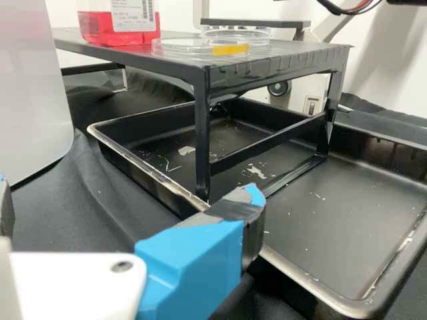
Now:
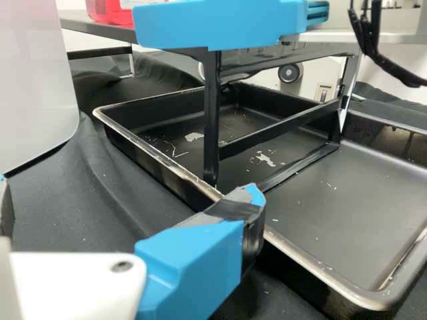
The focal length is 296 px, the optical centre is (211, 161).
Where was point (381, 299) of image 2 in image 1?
[364, 307]
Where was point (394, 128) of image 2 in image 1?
[379, 139]
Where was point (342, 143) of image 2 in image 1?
[330, 154]
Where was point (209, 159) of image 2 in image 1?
[201, 174]
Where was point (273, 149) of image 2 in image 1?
[264, 161]
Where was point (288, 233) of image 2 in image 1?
[279, 244]
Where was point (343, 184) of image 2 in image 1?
[331, 195]
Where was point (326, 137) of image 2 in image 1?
[315, 149]
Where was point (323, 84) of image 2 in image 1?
[311, 96]
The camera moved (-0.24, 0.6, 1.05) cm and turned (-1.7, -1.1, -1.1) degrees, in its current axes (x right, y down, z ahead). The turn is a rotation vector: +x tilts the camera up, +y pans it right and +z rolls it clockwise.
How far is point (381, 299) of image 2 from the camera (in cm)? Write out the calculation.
Match in image 1: (364, 307)
Lens distortion: too large to triangulate
Depth by eye ≈ 15.7 cm
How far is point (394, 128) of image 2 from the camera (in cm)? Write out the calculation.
Match in image 1: (379, 139)
Lens distortion: small
Corrected for the turn = (379, 139) rotated by (1.7, 1.1, 1.1) degrees = (388, 133)
Parallax in x = 388 - 394 = -6 px, too small to triangulate
Depth by eye ≈ 38.5 cm
